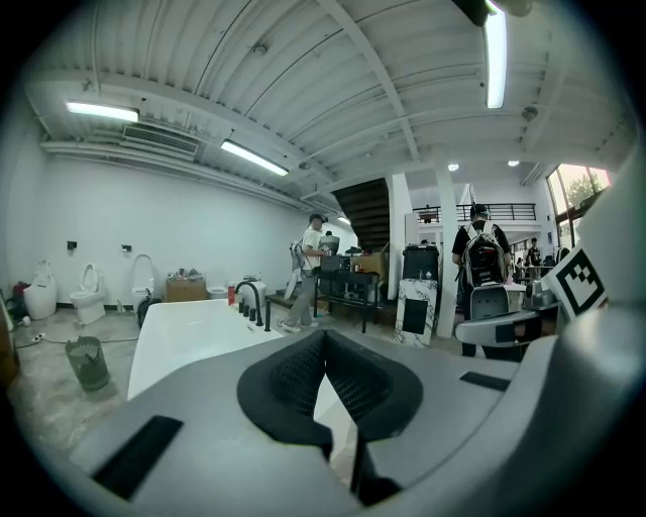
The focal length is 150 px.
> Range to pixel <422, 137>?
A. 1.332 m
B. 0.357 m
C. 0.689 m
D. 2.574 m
D
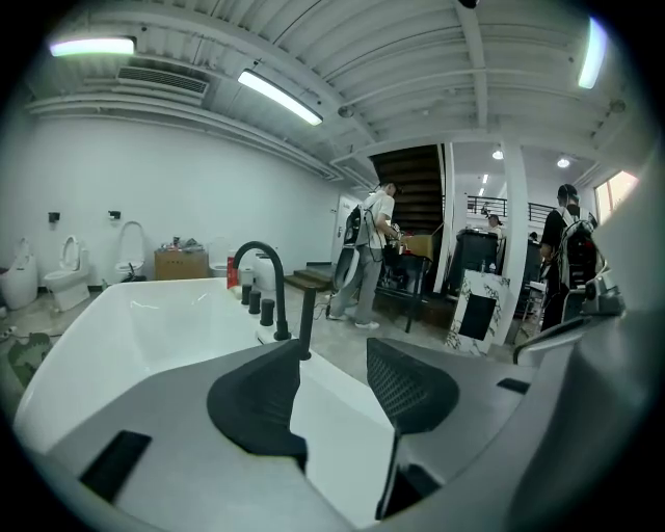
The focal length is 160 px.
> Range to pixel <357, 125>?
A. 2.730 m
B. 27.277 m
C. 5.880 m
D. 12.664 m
A
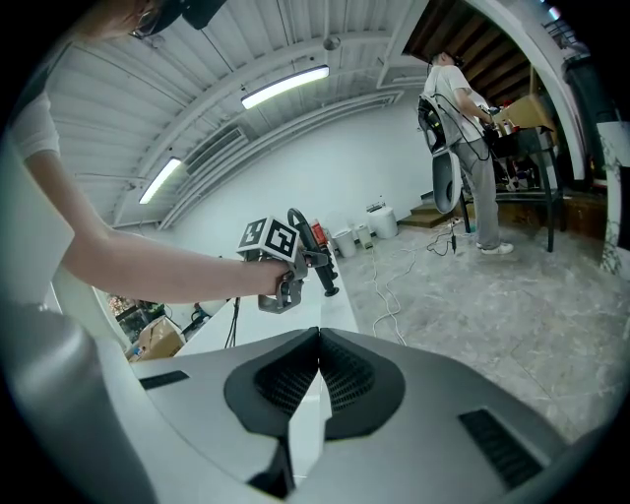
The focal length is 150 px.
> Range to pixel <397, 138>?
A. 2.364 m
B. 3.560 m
B
